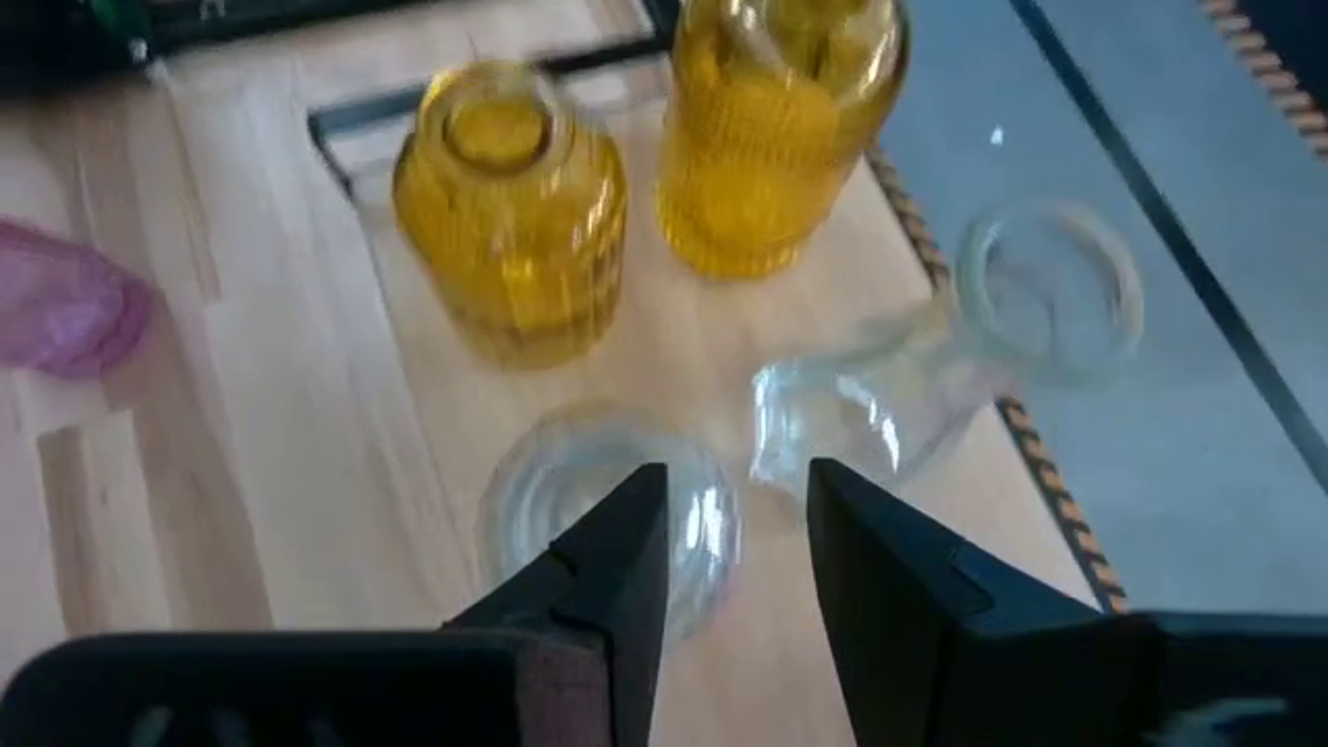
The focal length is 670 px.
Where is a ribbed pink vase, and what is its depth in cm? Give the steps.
Location: (75, 303)
Opposite edges: (52, 373), (79, 246)
Span in pixels = sqrt((79 - 52)^2 + (373 - 246)^2) = 130 px
Physical span: about 6.9 cm
Depth = focal length * physical span / span in pixels = 670 * 6.9 / 130 = 35.6 cm
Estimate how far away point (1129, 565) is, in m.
1.256
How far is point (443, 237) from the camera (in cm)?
16.2
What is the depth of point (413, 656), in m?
0.034
